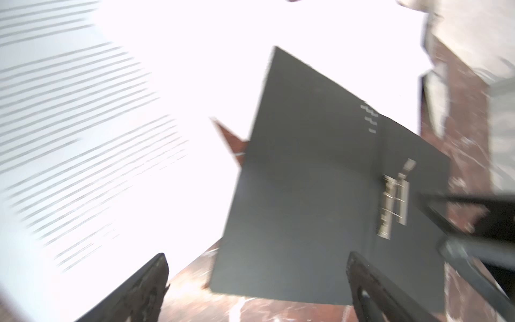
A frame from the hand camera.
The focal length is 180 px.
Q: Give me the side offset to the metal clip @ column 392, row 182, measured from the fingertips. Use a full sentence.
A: Relative to the jaws, the side-to-side position of the metal clip @ column 392, row 182 is 25.2 cm right.
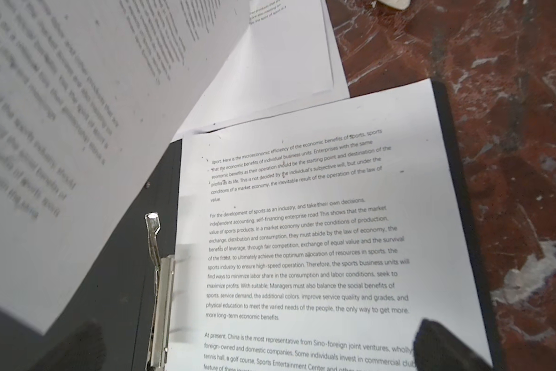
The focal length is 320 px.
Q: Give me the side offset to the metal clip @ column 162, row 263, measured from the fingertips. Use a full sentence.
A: Relative to the jaws, the side-to-side position of the metal clip @ column 162, row 263 is 7.0 cm left.
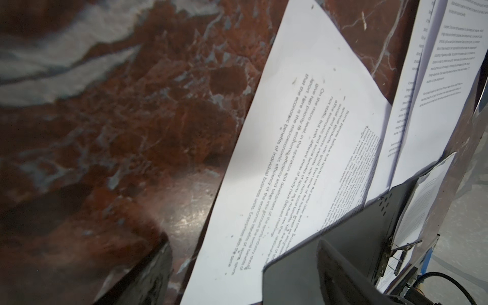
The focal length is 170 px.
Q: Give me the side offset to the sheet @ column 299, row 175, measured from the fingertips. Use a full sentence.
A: Relative to the jaws, the side-to-side position of the sheet @ column 299, row 175 is 4.4 cm right.
